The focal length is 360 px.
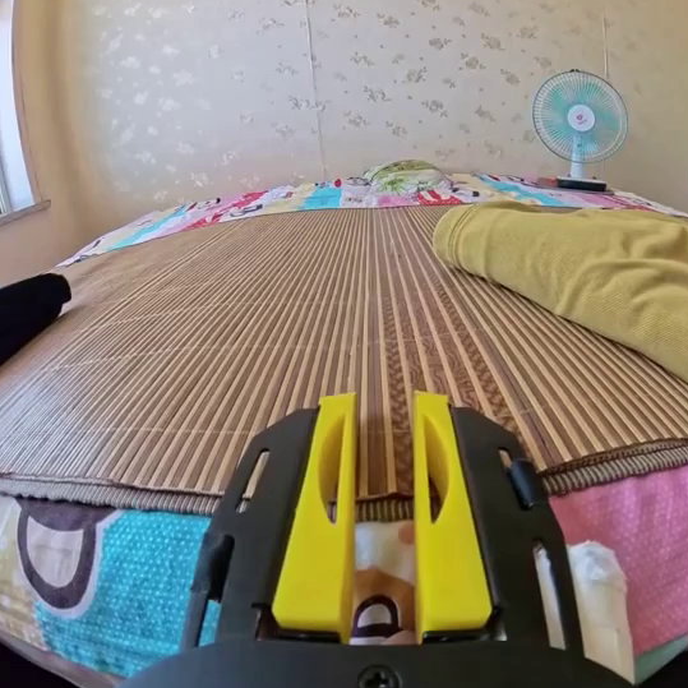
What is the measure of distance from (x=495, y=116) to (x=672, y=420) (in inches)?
66.33

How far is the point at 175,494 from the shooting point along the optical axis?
0.155 meters

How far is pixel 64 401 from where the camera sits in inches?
9.81

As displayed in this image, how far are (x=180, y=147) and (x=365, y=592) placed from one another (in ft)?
6.527

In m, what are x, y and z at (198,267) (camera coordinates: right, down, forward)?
(-0.236, -0.129, 0.560)

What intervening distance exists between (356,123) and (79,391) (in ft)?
5.316

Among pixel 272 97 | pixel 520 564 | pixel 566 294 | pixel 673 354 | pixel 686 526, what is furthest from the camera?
pixel 272 97

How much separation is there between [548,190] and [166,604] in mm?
1412

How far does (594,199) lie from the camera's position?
0.950 meters

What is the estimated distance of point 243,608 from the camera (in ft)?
0.176

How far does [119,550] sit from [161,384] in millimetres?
132

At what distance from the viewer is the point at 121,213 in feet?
5.649

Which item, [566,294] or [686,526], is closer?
[686,526]

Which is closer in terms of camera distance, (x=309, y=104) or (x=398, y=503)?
(x=398, y=503)

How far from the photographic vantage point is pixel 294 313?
337 millimetres

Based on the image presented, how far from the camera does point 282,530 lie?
0.229 feet

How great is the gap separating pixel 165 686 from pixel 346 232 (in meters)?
0.650

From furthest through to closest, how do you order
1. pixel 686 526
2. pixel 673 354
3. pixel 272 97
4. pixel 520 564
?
pixel 272 97, pixel 673 354, pixel 686 526, pixel 520 564

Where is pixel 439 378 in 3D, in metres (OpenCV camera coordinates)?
(0.060, 0.021, 0.220)

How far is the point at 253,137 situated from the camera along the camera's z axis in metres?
1.542

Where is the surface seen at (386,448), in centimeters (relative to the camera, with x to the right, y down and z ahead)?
(2.1, 5.2, 17.4)

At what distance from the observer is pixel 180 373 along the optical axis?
0.255 metres

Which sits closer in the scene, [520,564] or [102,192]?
[520,564]
